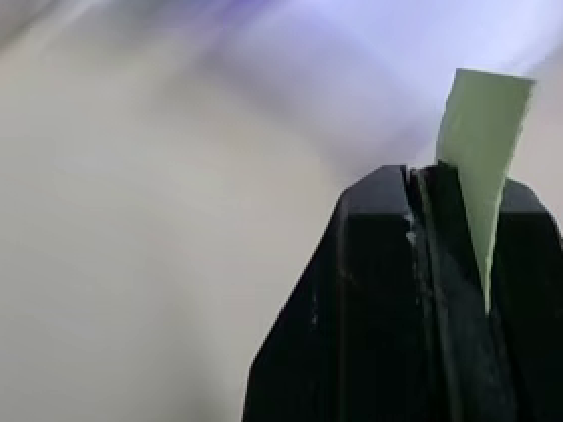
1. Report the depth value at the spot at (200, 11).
27.6 cm
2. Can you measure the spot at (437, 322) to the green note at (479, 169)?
1.8 cm
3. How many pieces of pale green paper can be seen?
There is one piece of pale green paper.
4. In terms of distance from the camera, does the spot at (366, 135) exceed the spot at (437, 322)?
yes
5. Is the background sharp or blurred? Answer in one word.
Blurred
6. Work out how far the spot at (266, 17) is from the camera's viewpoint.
26.9 cm
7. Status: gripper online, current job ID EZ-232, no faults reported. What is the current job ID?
The current job ID is EZ-232.
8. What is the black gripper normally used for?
Grasping and holding things
